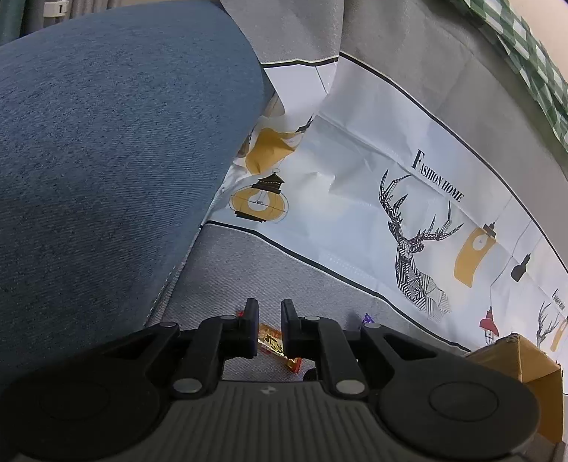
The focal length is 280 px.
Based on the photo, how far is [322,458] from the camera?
36 millimetres

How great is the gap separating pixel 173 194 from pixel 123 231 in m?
0.039

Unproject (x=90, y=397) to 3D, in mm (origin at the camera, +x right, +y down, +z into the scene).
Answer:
(-43, 37, 42)

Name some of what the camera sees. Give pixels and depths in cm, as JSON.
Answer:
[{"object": "blue cushion", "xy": [92, 157], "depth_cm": 8.0}]

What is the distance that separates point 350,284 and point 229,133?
19.7 cm

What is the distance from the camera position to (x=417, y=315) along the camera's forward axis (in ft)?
1.051

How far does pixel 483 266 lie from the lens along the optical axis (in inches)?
16.88

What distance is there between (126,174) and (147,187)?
13 mm

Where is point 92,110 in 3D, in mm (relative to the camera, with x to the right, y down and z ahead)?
(-74, -48, 82)

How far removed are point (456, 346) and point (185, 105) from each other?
1.437 feet

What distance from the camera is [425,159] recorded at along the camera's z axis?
1.185ft

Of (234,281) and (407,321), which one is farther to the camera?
(407,321)

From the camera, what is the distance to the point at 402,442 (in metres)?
0.037

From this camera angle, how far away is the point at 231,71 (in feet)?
0.589

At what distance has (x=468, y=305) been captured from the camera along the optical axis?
1.293ft

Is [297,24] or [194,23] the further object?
[297,24]

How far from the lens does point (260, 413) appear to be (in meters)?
0.048

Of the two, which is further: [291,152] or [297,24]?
[291,152]
